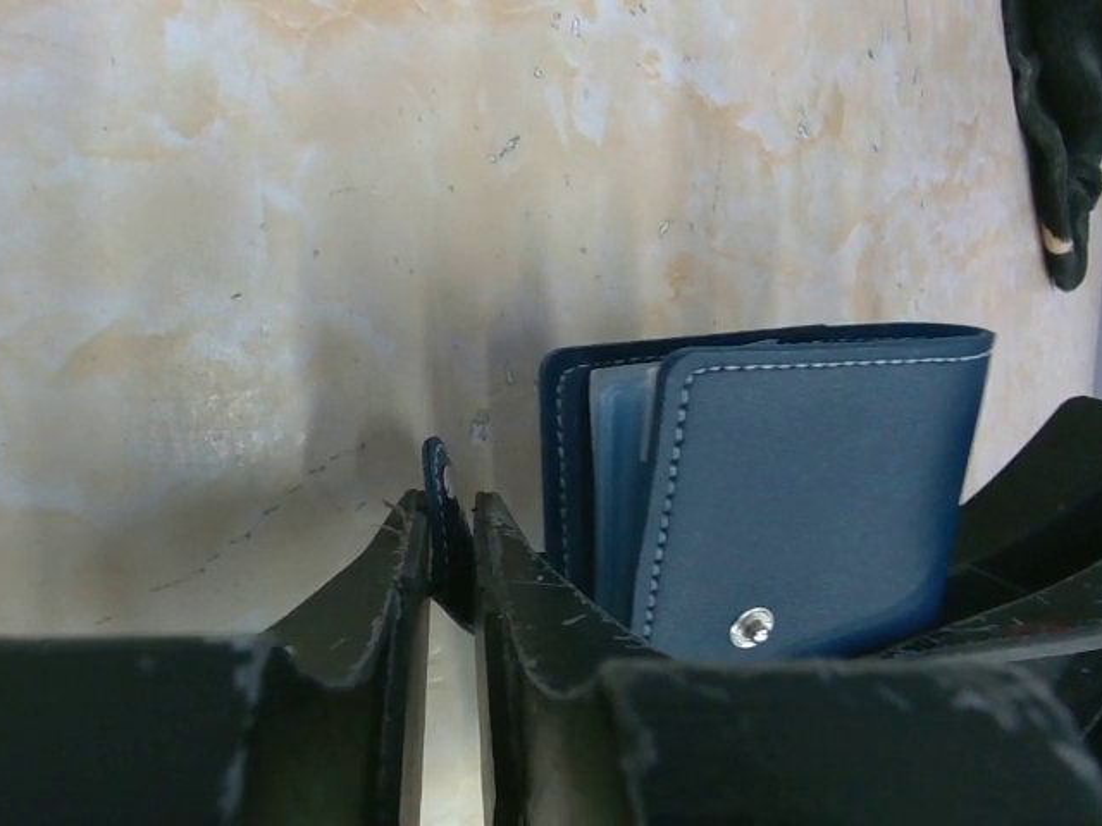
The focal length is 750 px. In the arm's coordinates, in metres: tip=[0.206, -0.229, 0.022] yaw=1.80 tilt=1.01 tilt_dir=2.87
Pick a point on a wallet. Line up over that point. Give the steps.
Wallet: pixel (758, 451)
Spot straight below the gripper: (449, 509)
Error right in the image ≈ 0.021 m
Error up in the image ≈ 0.015 m
Image right, in the arm's axes = (cos(yaw), sin(yaw)) = (cos(1.80), sin(1.80)) = (-0.227, 0.974)
Image up, in the arm's axes = (-sin(yaw), cos(yaw)) = (-0.974, -0.227)
Move = error right · image right + error up · image up = 0.021 · (-0.227, 0.974) + 0.015 · (-0.974, -0.227) = (-0.019, 0.017) m
New position = tip + move = (0.206, -0.229) + (-0.019, 0.017) = (0.187, -0.212) m
Distance to move = √((-0.019)² + 0.017²) = 0.025 m
Lined up before the move (within 0.02 m)? 0.025 ≥ 0.02, so no
